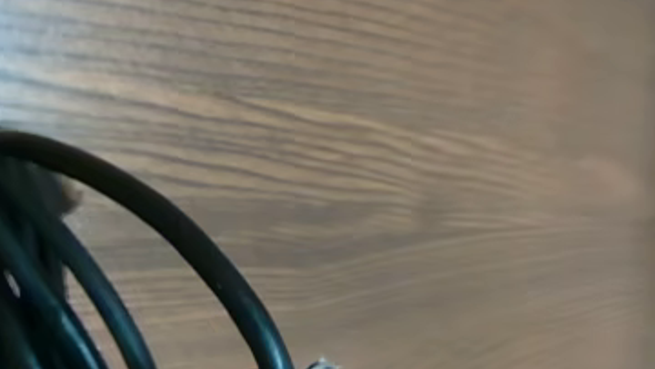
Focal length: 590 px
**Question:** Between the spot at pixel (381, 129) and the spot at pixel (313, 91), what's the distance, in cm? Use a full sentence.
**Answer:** The 3D distance between the spot at pixel (381, 129) and the spot at pixel (313, 91) comes to 6.6 centimeters.

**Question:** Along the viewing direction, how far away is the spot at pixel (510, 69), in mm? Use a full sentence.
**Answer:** The distance between the lens and the spot at pixel (510, 69) is 514 millimeters.

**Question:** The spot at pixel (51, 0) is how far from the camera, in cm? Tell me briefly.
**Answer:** The depth of the spot at pixel (51, 0) is 22.9 centimeters.

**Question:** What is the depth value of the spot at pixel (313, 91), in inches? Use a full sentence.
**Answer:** From the lens, the spot at pixel (313, 91) is about 13.4 inches away.

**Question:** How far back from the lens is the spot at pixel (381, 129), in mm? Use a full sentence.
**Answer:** The distance from the camera to the spot at pixel (381, 129) is 388 millimeters.

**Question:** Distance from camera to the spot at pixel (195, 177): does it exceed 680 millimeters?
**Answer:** nope

